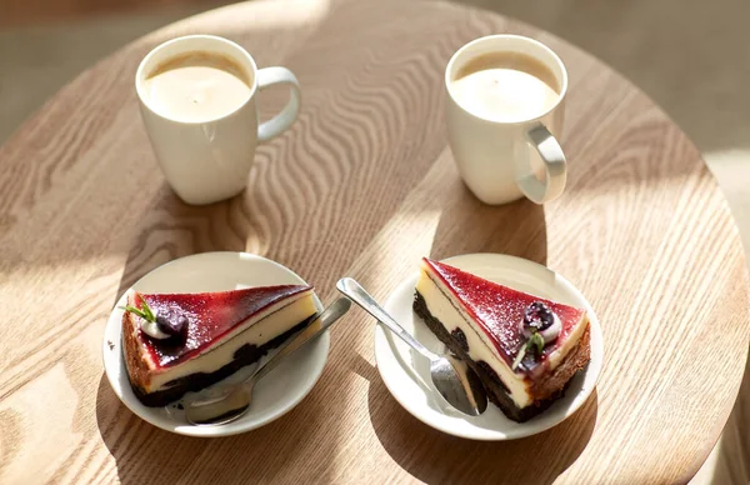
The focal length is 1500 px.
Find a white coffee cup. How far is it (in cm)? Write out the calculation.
Pixel: (506, 141)
Edge pixels: (494, 35), (518, 198)
Size in pixels = √((518 - 494)² + (198 - 35)²) = 165 px
Actual size ≈ 11.2 cm
Distance from the camera = focal length · actual size / size in pixels = 1500 · 11.2 / 165 = 101.8 cm
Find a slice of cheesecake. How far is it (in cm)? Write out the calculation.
Pixel: (205, 335)
Edge pixels: (125, 360), (313, 300)
Size in pixels = √((313 - 125)² + (360 - 300)²) = 197 px
Actual size ≈ 12.5 cm
Distance from the camera = focal length · actual size / size in pixels = 1500 · 12.5 / 197 = 95.2 cm
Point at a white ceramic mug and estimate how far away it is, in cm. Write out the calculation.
Pixel: (213, 139)
Edge pixels: (190, 203), (236, 44)
Size in pixels = √((236 - 190)² + (203 - 44)²) = 166 px
Actual size ≈ 11.4 cm
Distance from the camera = focal length · actual size / size in pixels = 1500 · 11.4 / 166 = 103.0 cm
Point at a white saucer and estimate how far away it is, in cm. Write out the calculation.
Pixel: (418, 369)
Edge pixels: (380, 374), (598, 326)
Size in pixels = √((598 - 380)² + (374 - 326)²) = 223 px
Actual size ≈ 14.2 cm
Distance from the camera = focal length · actual size / size in pixels = 1500 · 14.2 / 223 = 95.5 cm
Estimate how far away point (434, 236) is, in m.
1.04
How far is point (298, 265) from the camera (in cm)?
103.0
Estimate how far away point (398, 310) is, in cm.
98.7
